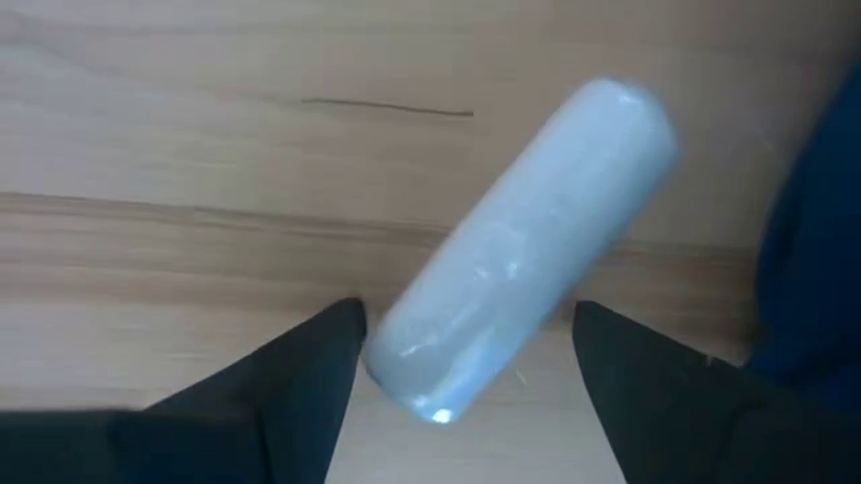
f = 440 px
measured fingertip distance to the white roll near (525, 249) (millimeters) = 27
